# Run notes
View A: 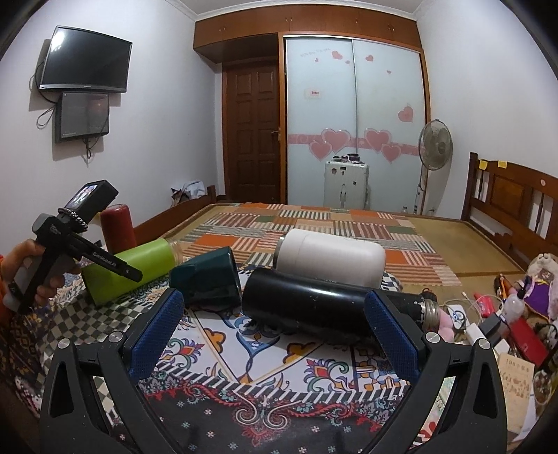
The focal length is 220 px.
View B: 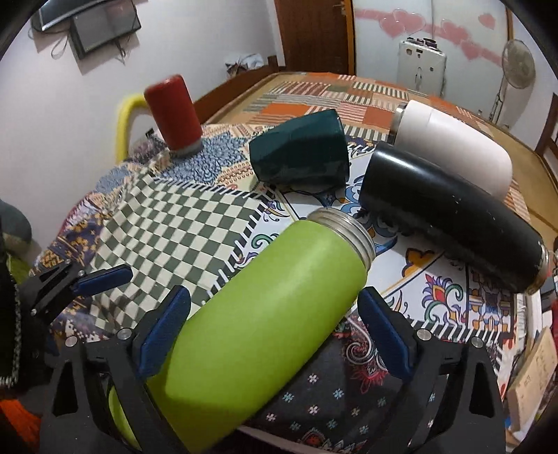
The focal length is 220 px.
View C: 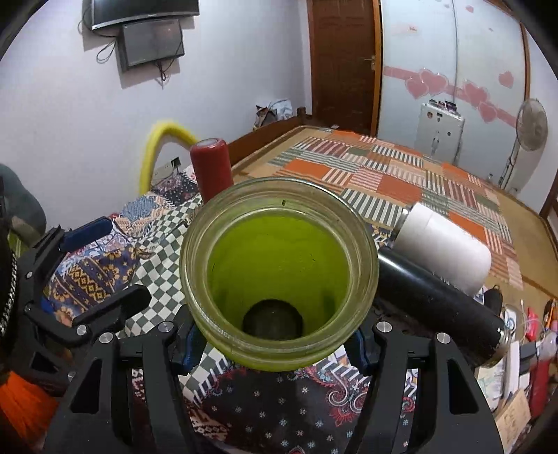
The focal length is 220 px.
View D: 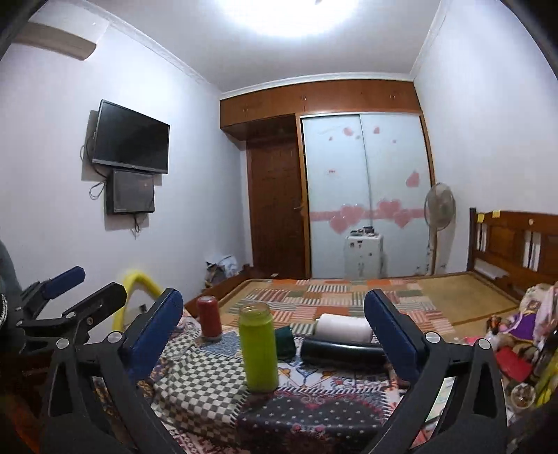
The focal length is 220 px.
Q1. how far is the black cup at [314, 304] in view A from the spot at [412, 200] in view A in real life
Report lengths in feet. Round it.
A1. around 7ft

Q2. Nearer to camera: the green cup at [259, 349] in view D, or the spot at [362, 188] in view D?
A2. the green cup at [259, 349] in view D

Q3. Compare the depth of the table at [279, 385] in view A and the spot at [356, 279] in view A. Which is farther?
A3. the spot at [356, 279] in view A

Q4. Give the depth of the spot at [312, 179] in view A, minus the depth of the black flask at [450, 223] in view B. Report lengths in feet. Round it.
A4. 6ft

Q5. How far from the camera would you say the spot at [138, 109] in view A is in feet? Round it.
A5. around 4ft

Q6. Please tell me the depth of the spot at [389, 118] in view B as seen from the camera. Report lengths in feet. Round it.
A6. around 2ft

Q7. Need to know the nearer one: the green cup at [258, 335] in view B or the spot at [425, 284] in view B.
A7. the green cup at [258, 335] in view B

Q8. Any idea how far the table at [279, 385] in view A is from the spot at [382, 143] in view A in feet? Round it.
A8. around 7ft

